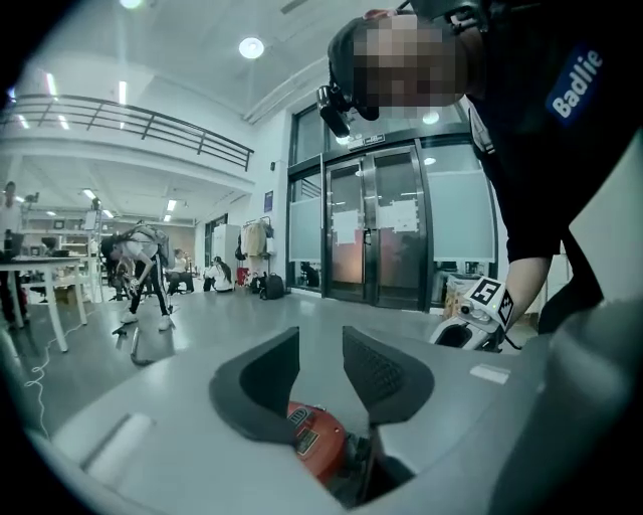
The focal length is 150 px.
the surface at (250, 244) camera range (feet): 8.6
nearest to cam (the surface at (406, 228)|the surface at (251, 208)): surface at (406, 228)
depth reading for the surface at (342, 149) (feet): 7.6
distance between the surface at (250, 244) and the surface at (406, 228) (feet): 8.4
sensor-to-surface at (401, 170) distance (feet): 6.2
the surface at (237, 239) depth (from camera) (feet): 11.5
